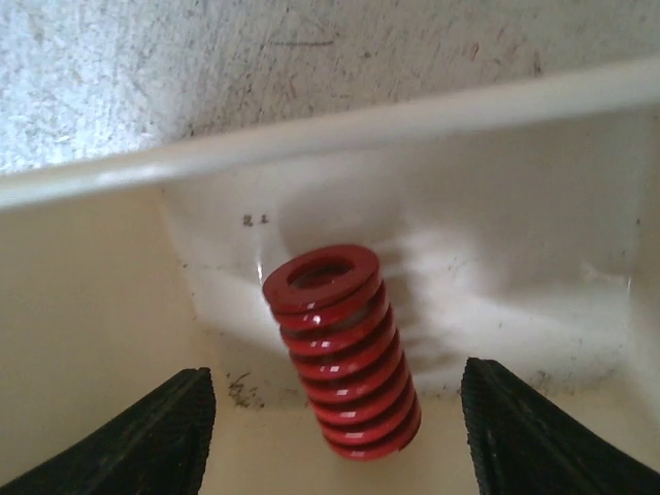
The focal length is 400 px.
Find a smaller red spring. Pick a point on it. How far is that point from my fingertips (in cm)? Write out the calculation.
Where the fingertips would meet: pixel (330, 384), depth ~ 9.6 cm
Smaller red spring: pixel (326, 296), depth ~ 9.0 cm
Forward = object depth - fingertip depth = 9.0 - 9.6 = -0.6 cm
Right of the fingertips ~ -0.1 cm
Down from the fingertips ~ -2.2 cm
Distance = sqrt(forward**2 + right**2 + down**2) = sqrt((-0.6)**2 + (-0.1)**2 + (-2.2)**2) = 2.3 cm
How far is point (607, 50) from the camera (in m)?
0.090
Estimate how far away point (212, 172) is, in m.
0.110
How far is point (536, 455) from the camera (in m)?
0.062
